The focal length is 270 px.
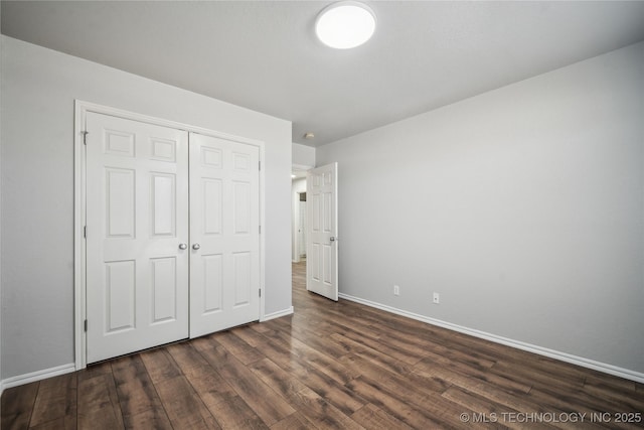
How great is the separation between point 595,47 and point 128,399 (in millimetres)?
4294

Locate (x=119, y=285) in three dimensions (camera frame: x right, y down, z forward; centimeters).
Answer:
(-178, 62, 241)

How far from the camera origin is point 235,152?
10.3 feet

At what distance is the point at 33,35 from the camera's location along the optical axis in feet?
6.48

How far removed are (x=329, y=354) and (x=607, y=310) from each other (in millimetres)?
2290

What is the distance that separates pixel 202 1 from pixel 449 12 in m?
1.55

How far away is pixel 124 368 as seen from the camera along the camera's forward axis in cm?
225

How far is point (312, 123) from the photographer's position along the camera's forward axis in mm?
3734

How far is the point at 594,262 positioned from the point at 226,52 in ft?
11.3

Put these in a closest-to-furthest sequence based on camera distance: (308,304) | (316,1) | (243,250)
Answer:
(316,1) < (243,250) < (308,304)

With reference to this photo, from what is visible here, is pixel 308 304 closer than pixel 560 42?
No

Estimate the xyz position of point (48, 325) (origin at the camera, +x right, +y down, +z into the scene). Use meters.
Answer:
(-2.12, 0.86, 2.12)

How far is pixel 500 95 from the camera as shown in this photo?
9.04 ft

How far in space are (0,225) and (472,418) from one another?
11.3ft

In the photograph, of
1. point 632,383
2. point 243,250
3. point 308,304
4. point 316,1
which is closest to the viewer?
point 316,1

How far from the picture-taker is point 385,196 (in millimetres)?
3836

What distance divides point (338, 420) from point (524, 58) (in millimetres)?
3037

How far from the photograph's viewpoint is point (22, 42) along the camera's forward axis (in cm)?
204

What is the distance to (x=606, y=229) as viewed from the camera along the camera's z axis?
7.26 ft

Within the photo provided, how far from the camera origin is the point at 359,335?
2.92m

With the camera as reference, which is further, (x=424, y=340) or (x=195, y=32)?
(x=424, y=340)

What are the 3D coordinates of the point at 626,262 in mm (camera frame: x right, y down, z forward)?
(2362, 367, 2129)

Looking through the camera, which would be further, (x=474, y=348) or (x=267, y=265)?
(x=267, y=265)
